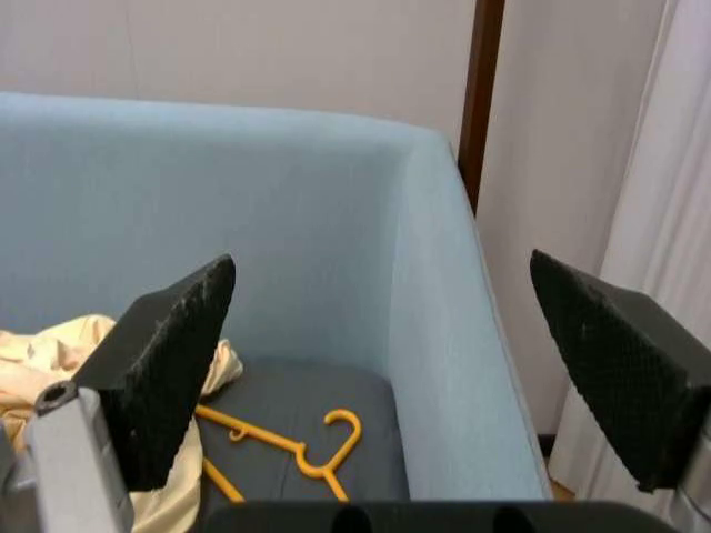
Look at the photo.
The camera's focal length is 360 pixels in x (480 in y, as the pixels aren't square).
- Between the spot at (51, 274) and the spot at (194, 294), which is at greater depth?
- The spot at (51, 274)
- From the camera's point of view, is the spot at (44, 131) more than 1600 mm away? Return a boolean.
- False
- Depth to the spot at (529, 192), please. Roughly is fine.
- About 847 mm
